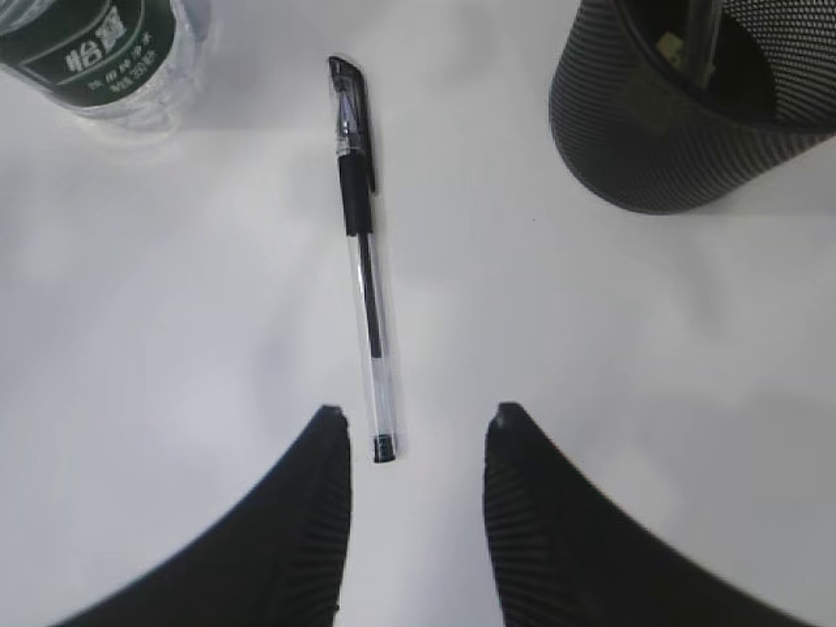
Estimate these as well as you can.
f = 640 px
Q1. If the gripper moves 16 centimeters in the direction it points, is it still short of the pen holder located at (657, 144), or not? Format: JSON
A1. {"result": false}

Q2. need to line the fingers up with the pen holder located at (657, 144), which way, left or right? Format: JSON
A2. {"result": "right"}

